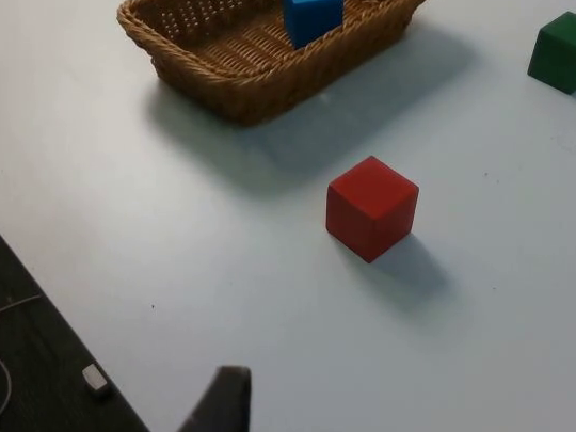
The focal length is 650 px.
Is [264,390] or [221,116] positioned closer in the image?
[264,390]

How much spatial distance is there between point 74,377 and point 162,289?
3.118ft

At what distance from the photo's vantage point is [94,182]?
565 millimetres

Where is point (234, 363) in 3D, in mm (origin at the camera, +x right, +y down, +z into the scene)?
(-37, 101, 441)

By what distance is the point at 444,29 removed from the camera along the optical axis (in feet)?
2.371

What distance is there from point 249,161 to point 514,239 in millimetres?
232

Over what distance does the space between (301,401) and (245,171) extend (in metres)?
0.226

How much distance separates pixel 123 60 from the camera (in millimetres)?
693

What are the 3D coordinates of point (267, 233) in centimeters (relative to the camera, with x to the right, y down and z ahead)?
(-1.7, 1.4, 52.2)

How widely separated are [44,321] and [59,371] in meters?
0.140

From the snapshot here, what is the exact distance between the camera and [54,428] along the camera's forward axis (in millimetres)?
1249

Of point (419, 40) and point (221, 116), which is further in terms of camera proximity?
point (419, 40)

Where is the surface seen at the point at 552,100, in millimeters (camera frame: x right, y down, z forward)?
(251, -109, 633)

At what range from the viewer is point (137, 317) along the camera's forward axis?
0.468 meters

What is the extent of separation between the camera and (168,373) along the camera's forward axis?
43.5cm

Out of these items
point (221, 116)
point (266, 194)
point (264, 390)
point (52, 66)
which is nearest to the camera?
point (264, 390)

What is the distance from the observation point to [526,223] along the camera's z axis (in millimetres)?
526

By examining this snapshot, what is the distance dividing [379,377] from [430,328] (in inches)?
2.17

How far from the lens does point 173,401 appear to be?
0.422 m

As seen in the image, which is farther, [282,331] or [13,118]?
[13,118]

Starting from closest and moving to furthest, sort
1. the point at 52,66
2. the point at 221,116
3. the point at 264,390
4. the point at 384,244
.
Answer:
1. the point at 264,390
2. the point at 384,244
3. the point at 221,116
4. the point at 52,66

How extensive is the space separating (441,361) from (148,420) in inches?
7.77

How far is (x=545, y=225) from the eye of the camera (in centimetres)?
52.4
